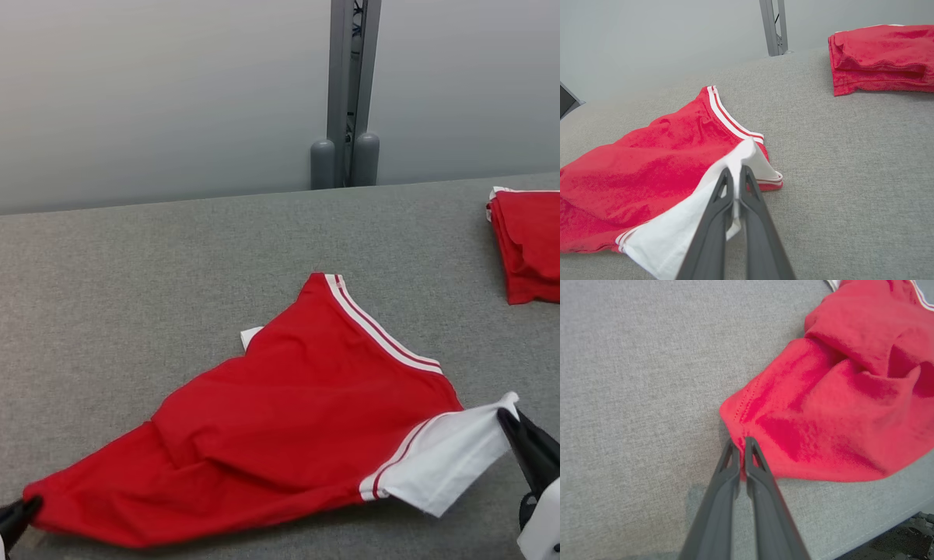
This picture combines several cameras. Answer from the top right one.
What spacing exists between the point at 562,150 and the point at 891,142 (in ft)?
1.81

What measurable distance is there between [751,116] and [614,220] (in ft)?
0.67

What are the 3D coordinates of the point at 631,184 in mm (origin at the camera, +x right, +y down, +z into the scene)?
(-123, 47, 193)

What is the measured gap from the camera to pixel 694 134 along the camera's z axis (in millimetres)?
253

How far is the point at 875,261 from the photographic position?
140 mm

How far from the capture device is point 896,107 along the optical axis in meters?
0.23

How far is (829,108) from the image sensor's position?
251mm

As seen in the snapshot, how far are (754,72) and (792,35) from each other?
37.2 cm

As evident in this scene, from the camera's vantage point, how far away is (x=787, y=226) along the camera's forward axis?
168 mm

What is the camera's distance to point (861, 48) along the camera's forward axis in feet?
0.81

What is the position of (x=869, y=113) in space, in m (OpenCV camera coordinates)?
(0.140, -0.030, 0.230)

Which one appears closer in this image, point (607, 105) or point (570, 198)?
point (570, 198)

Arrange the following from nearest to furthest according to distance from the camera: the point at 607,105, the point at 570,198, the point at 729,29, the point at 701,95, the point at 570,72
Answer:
the point at 570,198
the point at 701,95
the point at 607,105
the point at 729,29
the point at 570,72

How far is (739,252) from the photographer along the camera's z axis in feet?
0.54

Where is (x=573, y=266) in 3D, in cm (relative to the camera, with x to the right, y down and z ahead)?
(-20.6, 15.0, 19.5)

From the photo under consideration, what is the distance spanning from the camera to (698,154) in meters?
0.21

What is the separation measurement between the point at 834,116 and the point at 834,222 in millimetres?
127

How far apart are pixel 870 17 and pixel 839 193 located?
0.64m

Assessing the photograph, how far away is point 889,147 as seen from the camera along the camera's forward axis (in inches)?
7.71

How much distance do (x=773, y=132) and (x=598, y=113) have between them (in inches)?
17.62

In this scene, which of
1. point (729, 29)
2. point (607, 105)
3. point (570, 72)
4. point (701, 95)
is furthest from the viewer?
point (570, 72)

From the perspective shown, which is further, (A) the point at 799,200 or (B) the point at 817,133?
(B) the point at 817,133

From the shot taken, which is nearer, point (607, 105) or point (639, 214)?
point (639, 214)
